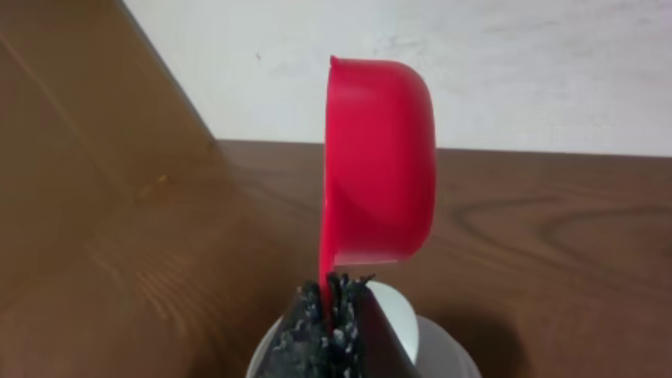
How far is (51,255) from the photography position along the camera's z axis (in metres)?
0.911

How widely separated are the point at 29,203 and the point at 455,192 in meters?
0.774

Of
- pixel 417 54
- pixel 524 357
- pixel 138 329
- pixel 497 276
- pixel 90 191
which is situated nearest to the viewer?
pixel 524 357

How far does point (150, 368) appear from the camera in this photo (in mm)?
530

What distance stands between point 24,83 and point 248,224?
20.59 inches

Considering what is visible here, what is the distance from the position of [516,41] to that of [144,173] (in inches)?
31.83

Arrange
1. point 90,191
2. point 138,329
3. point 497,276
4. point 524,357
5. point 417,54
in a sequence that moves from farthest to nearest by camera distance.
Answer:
point 90,191 → point 138,329 → point 417,54 → point 497,276 → point 524,357

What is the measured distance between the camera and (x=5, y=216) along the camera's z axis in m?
0.853

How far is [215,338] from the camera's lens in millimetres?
520

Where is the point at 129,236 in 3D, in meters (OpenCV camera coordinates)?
(-0.374, 0.085, 0.875)

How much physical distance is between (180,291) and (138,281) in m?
0.121

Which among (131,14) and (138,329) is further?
(131,14)

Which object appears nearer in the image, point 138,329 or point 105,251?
point 138,329

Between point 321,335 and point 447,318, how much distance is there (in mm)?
341

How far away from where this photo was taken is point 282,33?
0.667m

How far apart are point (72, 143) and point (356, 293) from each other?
0.972 m

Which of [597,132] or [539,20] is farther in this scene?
[597,132]

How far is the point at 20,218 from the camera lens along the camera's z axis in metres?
0.867

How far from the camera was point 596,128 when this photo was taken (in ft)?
1.473

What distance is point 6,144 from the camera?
33.10 inches

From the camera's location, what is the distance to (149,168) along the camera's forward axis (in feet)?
3.329

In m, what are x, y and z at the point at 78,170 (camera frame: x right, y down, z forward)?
(-0.499, -0.036, 0.924)

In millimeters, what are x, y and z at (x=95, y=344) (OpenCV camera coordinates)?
(-309, 198, 625)
